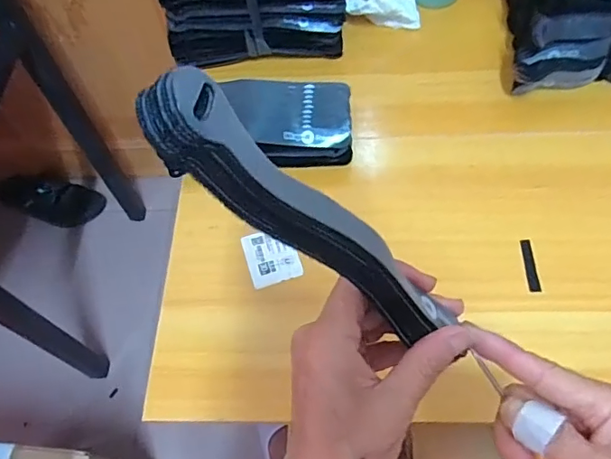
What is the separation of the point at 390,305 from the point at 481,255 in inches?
11.05

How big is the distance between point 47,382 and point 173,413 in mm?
669

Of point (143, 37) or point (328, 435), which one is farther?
point (143, 37)

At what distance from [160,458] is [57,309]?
370 millimetres

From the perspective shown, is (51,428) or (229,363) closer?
(229,363)

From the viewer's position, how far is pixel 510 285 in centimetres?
46.0

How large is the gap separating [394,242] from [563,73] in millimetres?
283

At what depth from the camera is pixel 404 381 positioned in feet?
0.76

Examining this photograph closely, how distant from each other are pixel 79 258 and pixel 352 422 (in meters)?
0.99

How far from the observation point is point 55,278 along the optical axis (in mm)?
1071

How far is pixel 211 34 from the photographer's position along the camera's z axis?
58.8cm

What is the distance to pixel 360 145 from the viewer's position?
555 mm

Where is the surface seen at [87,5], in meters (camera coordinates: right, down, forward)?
(-0.338, -0.345, 0.787)

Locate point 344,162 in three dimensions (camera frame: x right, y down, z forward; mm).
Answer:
(41, -71, 534)

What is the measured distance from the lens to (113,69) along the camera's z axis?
0.87m

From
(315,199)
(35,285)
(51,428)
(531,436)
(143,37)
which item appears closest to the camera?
(315,199)

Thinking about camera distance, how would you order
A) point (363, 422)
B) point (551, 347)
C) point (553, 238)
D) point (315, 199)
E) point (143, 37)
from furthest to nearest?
point (143, 37)
point (553, 238)
point (551, 347)
point (363, 422)
point (315, 199)

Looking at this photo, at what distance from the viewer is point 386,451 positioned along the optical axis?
222mm

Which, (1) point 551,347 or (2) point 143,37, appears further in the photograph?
(2) point 143,37

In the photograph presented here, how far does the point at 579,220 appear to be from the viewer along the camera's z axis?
47.8 cm

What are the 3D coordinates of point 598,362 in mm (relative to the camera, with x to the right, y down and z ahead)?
(251, 114, 425)

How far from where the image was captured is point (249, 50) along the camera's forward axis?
59.7 centimetres

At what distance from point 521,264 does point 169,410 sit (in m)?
0.34
